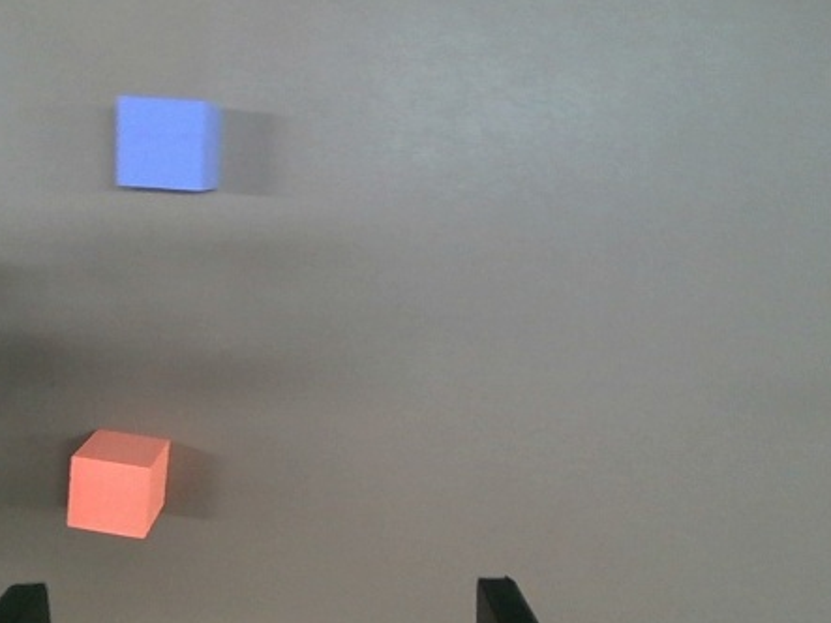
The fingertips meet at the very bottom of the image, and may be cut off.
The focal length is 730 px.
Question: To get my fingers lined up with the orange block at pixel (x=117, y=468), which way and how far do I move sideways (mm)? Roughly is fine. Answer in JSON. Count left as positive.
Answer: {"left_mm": 135}

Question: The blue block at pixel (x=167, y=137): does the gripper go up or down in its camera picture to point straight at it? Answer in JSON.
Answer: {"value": "up"}

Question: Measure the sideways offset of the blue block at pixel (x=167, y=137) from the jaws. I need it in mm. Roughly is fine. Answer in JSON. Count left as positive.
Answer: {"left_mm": 84}

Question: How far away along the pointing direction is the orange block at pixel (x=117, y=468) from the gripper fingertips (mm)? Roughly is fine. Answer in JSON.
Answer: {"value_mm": 384}

